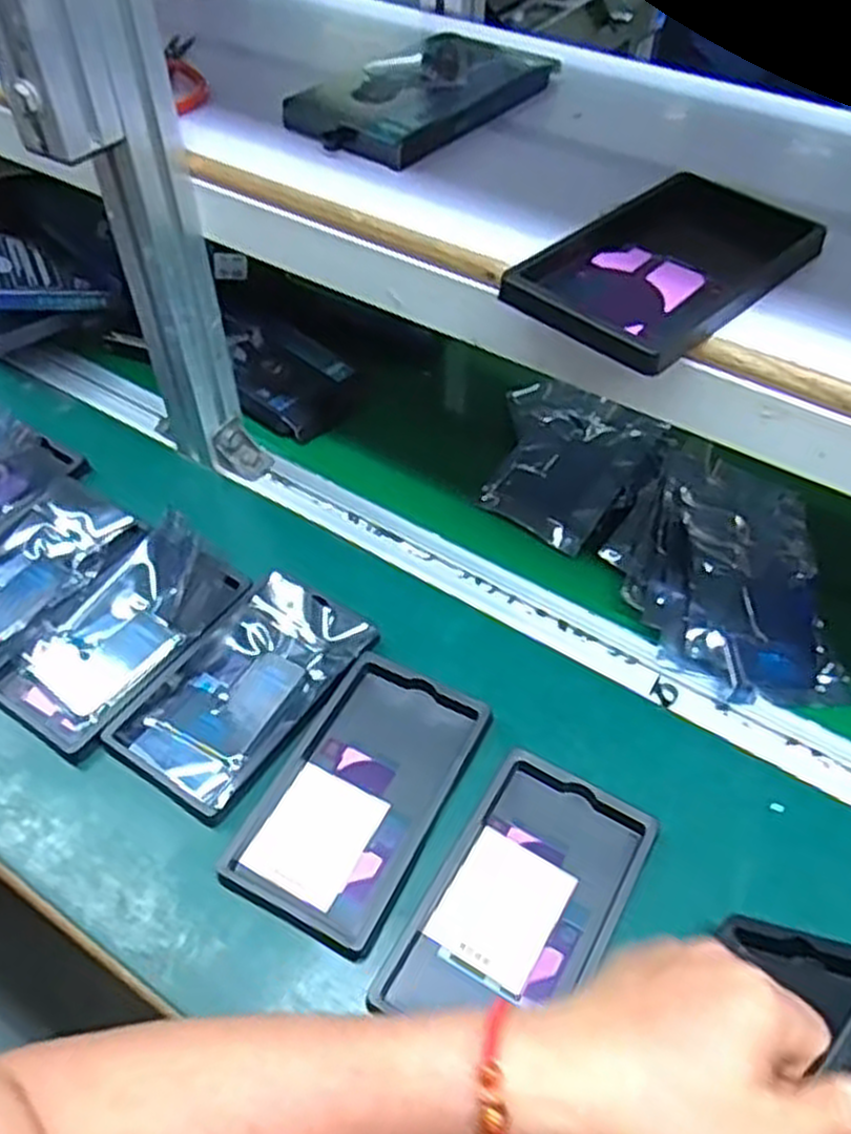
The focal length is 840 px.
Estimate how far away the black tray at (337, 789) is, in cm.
48.5
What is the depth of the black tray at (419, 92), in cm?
56.1
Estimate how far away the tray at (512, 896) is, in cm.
44.8
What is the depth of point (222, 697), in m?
0.525
